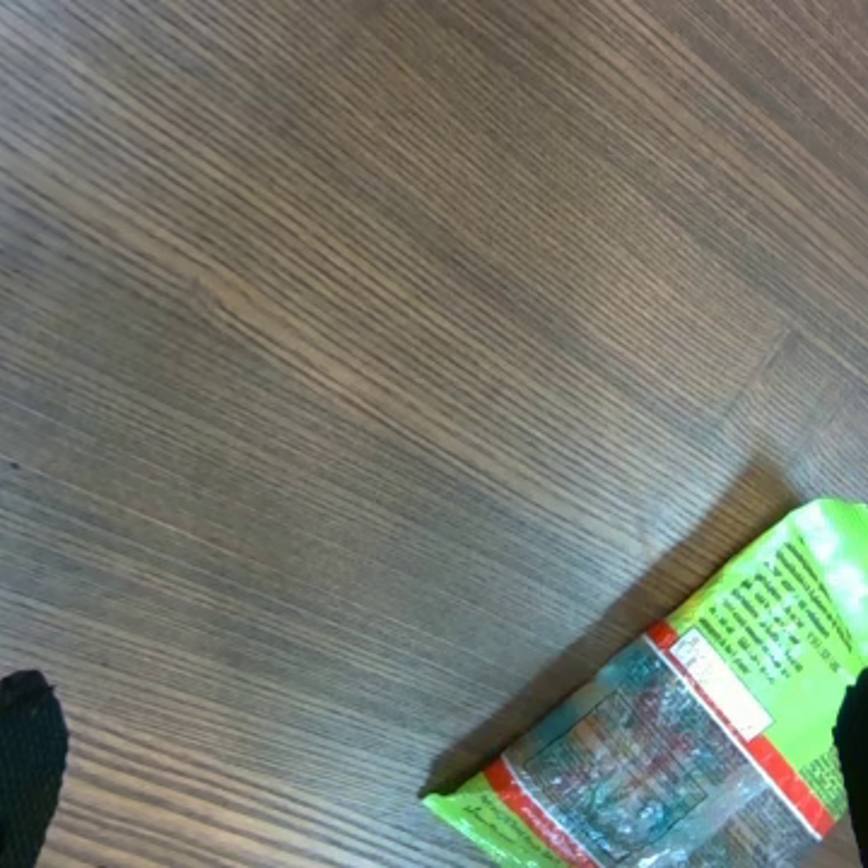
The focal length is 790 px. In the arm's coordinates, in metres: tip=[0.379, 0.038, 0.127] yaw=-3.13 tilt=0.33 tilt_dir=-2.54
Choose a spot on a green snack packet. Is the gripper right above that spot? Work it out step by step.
Green snack packet: pixel (676, 770)
Going straight down, the gripper lands at: (320, 423)
Gap right in the picture: about 0.116 m
Gap up in the picture: about -0.128 m
Picture right, in the arm's axes = (cos(yaw), sin(yaw)) = (cos(-3.13), sin(-3.13)) = (-1.000, -0.012)
Picture up, in the arm's axes = (-sin(yaw), cos(yaw)) = (0.012, -1.000)
Move = gap right * picture right + gap up * picture up = 0.116 * (-1.000, -0.012) + (-0.128) * (0.012, -1.000) = (-0.118, 0.127) m
Target = tip + move = (0.379, 0.038) + (-0.118, 0.127) = (0.261, 0.165) m
Distance to move = sqrt((-0.118)^2 + 0.127^2) = 0.173 m
Lined up (within 0.02 m)? 0.173 >= 0.02, so no
